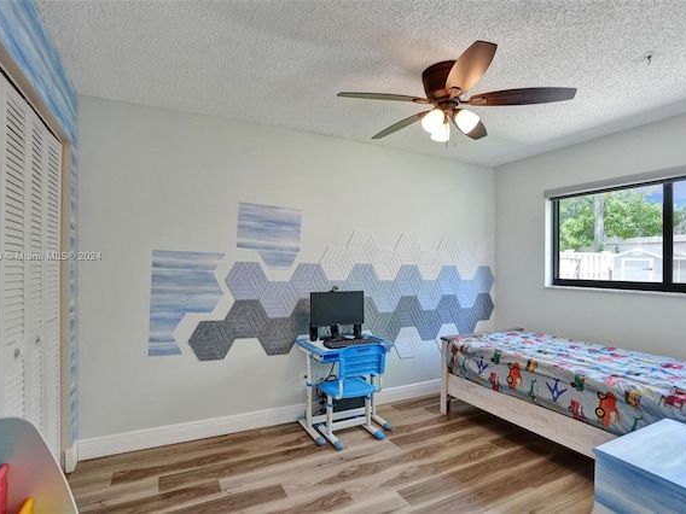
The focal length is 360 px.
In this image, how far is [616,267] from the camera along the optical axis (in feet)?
10.6

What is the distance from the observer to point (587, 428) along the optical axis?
2.23m

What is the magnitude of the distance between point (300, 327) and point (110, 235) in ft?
5.17

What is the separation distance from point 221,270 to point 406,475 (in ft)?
6.28

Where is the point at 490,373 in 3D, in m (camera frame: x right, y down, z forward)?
(1.15, 0.91, 2.84)

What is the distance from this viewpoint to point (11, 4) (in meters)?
1.29

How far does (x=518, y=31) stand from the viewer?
1.78 m

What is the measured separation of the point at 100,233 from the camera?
2.41m

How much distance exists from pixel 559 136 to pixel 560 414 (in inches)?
90.6

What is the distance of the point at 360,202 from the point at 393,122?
77cm

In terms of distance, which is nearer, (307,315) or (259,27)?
(259,27)

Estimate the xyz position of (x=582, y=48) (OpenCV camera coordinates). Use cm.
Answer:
(127, -110, 193)

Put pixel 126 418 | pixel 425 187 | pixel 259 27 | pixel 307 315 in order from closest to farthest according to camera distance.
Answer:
pixel 259 27, pixel 126 418, pixel 307 315, pixel 425 187

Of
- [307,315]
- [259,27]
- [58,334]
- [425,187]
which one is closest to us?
[259,27]

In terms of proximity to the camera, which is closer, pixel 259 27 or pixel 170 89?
pixel 259 27

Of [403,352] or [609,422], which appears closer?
[609,422]

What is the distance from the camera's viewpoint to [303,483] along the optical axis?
2166mm

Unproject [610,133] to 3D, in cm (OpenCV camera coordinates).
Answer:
(229, -106, 313)

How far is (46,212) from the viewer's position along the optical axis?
1882 mm

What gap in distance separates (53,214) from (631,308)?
4219 millimetres

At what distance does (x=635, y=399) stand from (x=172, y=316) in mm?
2944

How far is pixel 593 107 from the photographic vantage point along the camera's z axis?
2.63 meters

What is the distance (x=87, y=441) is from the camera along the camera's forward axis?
7.73 feet
